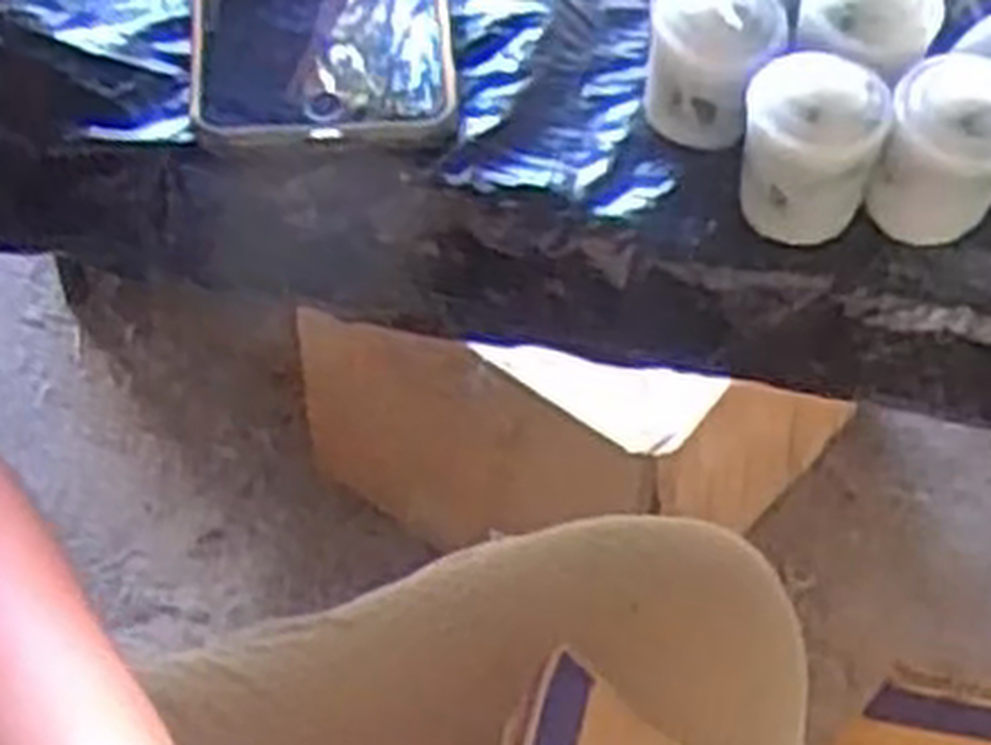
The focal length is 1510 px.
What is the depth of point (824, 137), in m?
0.411
